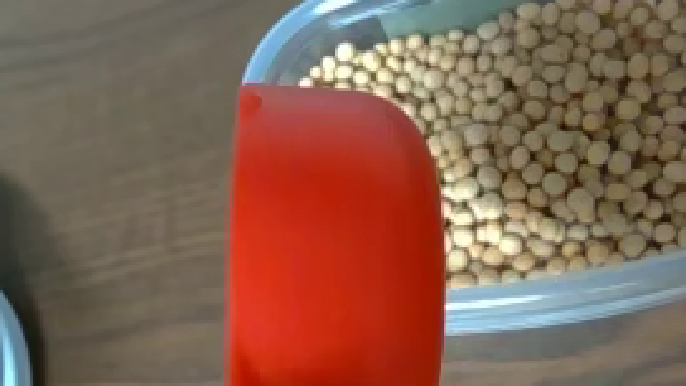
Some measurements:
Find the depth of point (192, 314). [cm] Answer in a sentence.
The distance between the lens and point (192, 314) is 34.1cm.
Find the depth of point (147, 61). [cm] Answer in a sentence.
The distance between the lens and point (147, 61) is 39.1cm.
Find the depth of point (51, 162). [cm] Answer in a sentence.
The distance between the lens and point (51, 162) is 39.1cm.
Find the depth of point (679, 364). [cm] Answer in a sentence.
The distance between the lens and point (679, 364) is 28.3cm.
